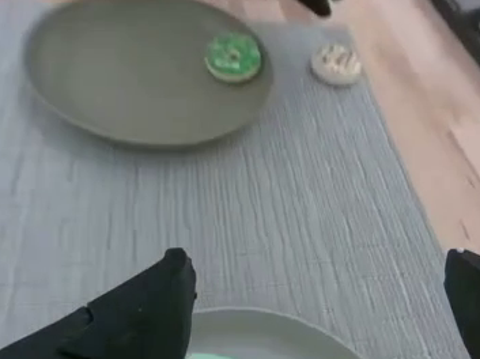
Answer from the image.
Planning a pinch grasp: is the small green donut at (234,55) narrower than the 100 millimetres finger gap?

Yes

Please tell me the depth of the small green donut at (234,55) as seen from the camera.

15.2 inches

